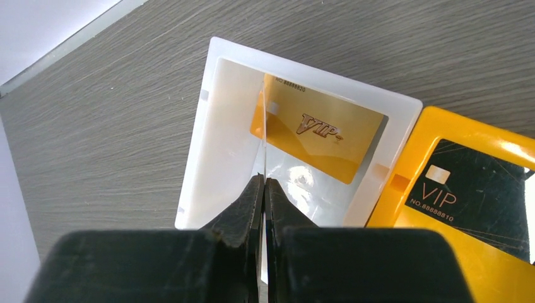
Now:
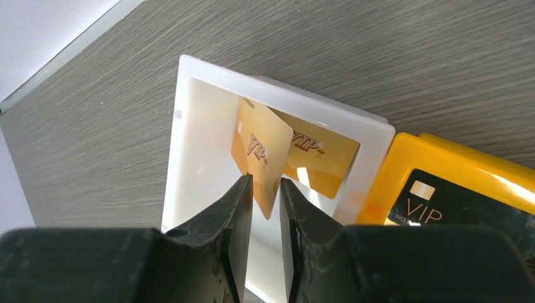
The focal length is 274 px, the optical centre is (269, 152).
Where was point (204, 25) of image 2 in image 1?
[226, 14]
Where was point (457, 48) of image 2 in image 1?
[475, 43]
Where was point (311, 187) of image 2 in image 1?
[328, 174]
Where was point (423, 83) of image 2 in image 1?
[441, 75]
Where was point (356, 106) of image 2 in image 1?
hidden
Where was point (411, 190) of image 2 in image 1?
[427, 175]
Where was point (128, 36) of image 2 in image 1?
[146, 22]
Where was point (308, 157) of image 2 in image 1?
[326, 143]
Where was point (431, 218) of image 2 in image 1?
[445, 201]
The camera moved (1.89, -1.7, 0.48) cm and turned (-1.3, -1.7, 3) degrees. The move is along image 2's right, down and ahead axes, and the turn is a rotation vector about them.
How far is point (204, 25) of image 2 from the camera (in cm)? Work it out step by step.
Match in image 1: (226, 14)
Lens distortion: small
Without the rotation = (226, 14) rotated by (1.3, 1.7, -3) degrees = (226, 9)
Shift in x = 226 - 204 = 22 px
Pixels from centre = 226 - 269 = -43 px
Depth = (focal length * move right - pixels from centre * move ahead) / shift = (274 * 1.89 - (-43) * 0.48) / 22 = (517.86 - (-20.64)) / 22 = 538.5 / 22 = 24.5 cm
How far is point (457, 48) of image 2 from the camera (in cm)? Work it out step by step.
Match in image 1: (475, 43)
Lens distortion: small
Without the rotation = (475, 43) rotated by (1.3, 1.7, -3) degrees = (484, 22)
Shift in x = 484 - 457 = 27 px
Pixels from centre = 484 - 269 = 215 px
Depth = (focal length * move right - pixels from centre * move ahead) / shift = (274 * 1.89 - 215 * 0.48) / 27 = (517.86 - 103.2) / 27 = 414.66 / 27 = 15.4 cm
